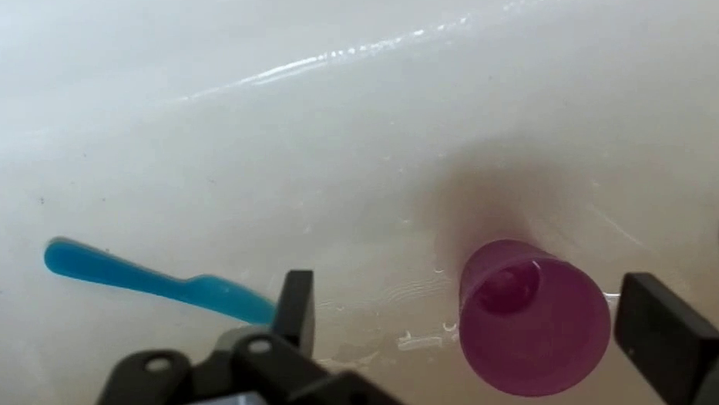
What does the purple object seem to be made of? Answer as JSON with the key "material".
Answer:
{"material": "plastic"}
Give me the depth of the purple cup at (532, 337). (Unit: centimeters) Round it. Spell it out.
Answer:
thirty-four centimetres
How far off is the point at (428, 326) from whoever took this picture? (Unit: centimeters) Round it. Spell it out.
Answer:
thirty-eight centimetres
Distance of the point at (16, 35) from the lens? (Unit: centimeters) Round it. Spell it out.
Answer:
thirty-five centimetres
Quick one: depth of the point at (8, 331)? (Unit: centimeters) Round it. Spell it out.
Answer:
thirty-eight centimetres
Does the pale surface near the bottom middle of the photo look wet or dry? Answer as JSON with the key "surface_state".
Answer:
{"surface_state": "wet"}
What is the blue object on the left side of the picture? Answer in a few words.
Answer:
a blue knife
